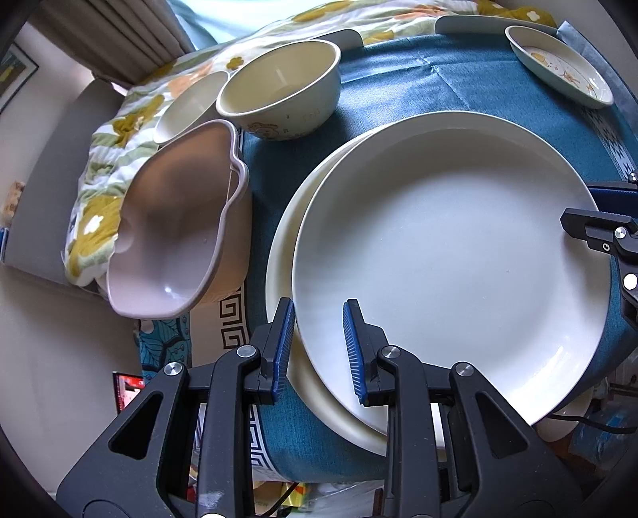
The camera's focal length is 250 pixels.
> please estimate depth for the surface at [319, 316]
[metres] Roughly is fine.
Roughly 0.11 metres
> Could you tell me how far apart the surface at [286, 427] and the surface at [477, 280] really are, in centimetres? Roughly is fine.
Roughly 14 centimetres
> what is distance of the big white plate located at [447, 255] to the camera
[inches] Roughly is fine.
Roughly 5 inches
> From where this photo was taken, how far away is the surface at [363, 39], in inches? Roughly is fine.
Roughly 9 inches
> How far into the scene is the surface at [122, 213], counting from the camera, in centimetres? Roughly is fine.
Roughly 17 centimetres
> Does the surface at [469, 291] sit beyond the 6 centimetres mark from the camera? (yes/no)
Yes
